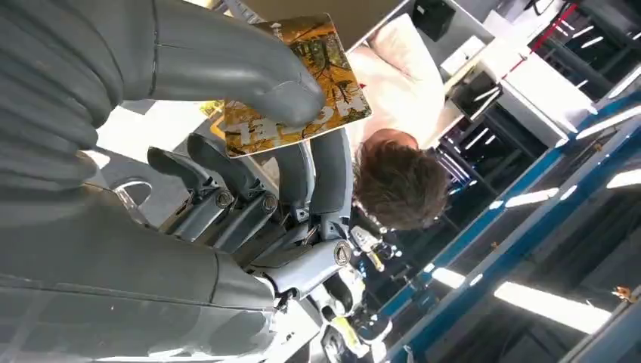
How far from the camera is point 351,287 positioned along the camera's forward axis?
2.074 meters

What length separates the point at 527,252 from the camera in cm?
420.0

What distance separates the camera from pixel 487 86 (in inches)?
124.33

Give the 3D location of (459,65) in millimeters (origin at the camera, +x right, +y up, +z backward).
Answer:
(1177, 1005, -2757)

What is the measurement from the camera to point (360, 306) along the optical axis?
6.968ft

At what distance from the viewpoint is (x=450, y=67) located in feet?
9.126

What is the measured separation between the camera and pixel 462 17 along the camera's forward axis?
2818 mm

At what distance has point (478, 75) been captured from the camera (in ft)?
10.353

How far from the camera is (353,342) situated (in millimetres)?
2071

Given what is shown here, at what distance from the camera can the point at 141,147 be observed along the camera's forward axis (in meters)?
0.592
